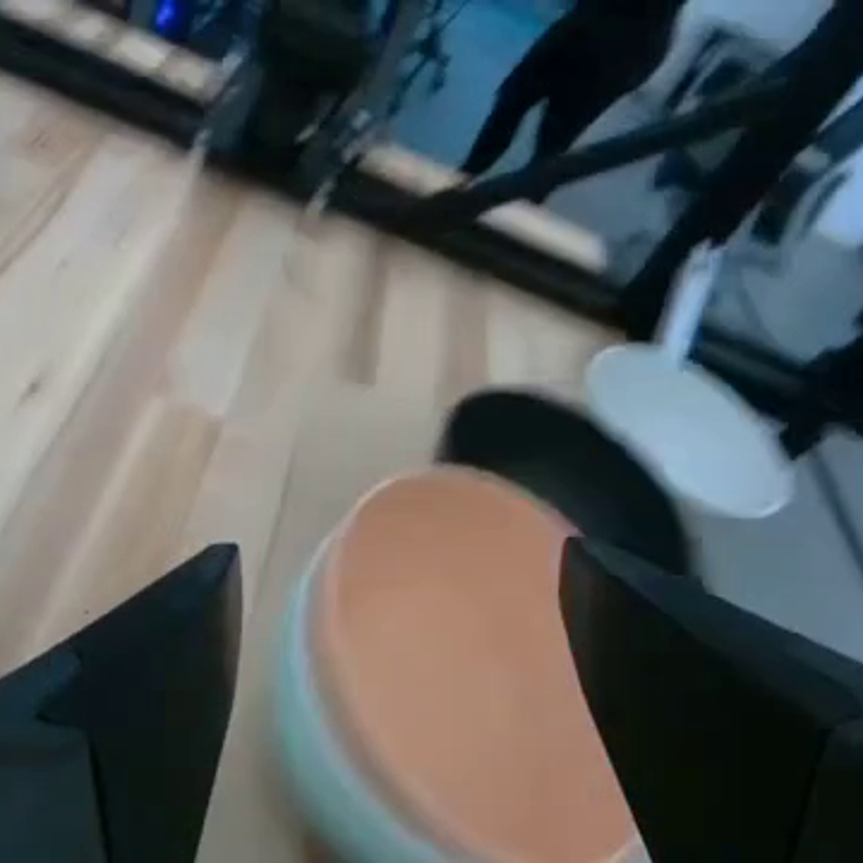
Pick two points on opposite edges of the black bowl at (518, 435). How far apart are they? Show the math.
True size ≈ 14.1 cm
Edge pixels: (456, 410), (682, 525)
Size in pixels = √((682 - 456)² + (525 - 410)²) = 254 px
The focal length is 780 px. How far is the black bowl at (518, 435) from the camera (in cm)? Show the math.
Depth = focal length × true size / size in pixels = 780 × 14.1 / 254 = 43.3 cm
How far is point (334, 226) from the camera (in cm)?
66.5
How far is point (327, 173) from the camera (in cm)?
65.7
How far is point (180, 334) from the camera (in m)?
0.497
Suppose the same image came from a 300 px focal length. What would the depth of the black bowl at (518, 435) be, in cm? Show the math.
Depth = focal length × true size / size in pixels = 300 × 14.1 / 254 = 16.7 cm
